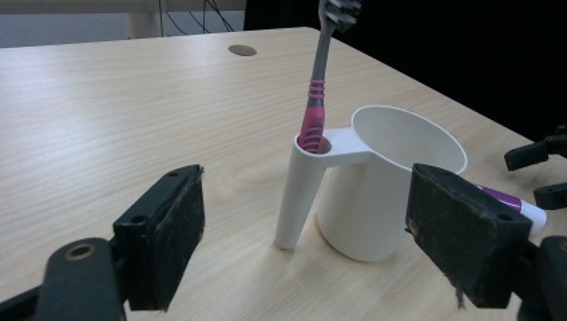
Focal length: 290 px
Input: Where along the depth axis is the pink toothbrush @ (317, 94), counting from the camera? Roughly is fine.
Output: About 15 centimeters.
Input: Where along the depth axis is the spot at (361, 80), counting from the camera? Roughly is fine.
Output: About 49 centimeters.
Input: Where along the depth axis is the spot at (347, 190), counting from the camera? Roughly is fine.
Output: About 19 centimeters.
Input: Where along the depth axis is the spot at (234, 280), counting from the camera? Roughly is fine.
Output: About 19 centimeters.
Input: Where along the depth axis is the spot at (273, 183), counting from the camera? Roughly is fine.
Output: About 27 centimeters.
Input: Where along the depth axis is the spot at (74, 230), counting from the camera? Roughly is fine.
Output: About 20 centimeters.
